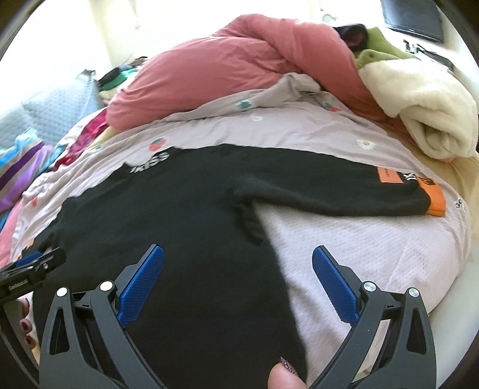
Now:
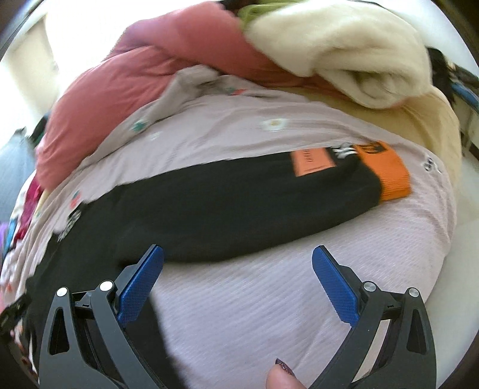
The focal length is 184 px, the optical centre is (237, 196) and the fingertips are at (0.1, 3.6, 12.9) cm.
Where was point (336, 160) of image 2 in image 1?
[404, 180]
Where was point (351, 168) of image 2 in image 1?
[412, 188]
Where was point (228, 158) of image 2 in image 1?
[334, 155]
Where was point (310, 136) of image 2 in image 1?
[388, 161]
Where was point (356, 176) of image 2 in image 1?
[414, 193]
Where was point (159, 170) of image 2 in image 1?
[272, 145]
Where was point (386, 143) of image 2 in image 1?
[435, 181]
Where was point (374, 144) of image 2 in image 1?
[427, 179]
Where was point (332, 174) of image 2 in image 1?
[400, 187]
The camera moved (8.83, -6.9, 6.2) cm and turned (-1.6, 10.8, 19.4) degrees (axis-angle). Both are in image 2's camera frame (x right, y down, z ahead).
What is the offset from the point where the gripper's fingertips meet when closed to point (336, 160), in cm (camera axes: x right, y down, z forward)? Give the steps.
Same point in image 1: (404, 180)
Lens distortion: too large to triangulate
Depth ≈ 17.6 cm
Right of the camera ≈ 10.7 cm
Down from the camera ≈ -3.9 cm
Offset = (right, down, depth) - fingertips = (10.7, -3.9, 17.6) - (0.1, 3.6, 12.9) = (10.6, -7.5, 4.7) cm
Is that point where the fingertips would close? no
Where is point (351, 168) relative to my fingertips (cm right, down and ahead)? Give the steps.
Same point in image 1: (412, 188)
Lens distortion: too large to triangulate
Depth ≈ 15.3 cm
Right of the camera ≈ 11.1 cm
Down from the camera ≈ -2.7 cm
Offset = (right, down, depth) - fingertips = (11.1, -2.7, 15.3) - (0.1, 3.6, 12.9) = (11.0, -6.3, 2.4) cm
Is that point where the fingertips would close? no
